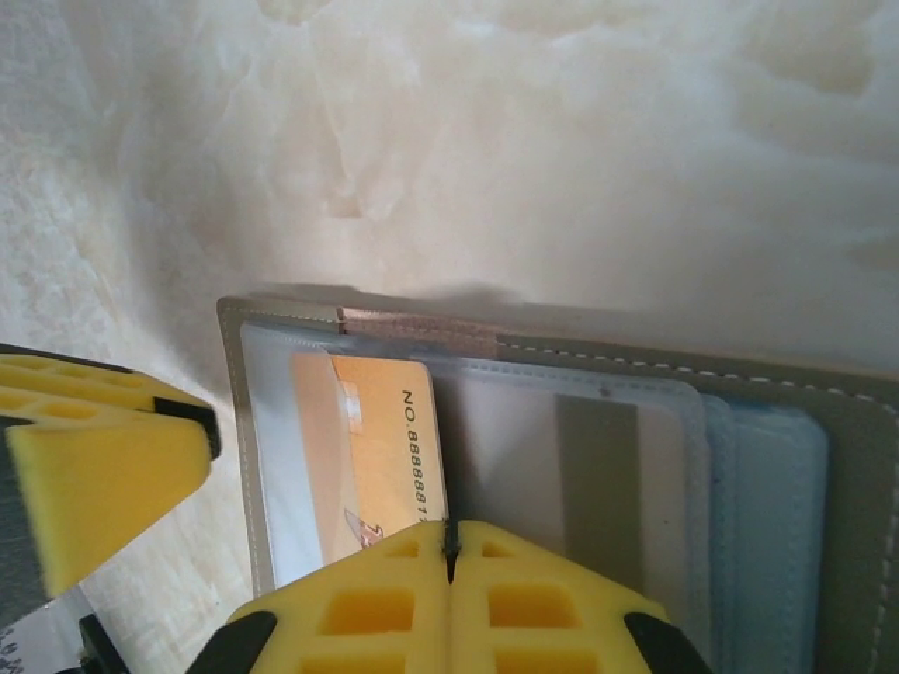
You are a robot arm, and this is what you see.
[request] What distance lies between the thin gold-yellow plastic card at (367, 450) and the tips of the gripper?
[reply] 2.7 cm
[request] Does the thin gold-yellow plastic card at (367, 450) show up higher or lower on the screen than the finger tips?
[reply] higher
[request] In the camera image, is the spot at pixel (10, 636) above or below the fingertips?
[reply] below
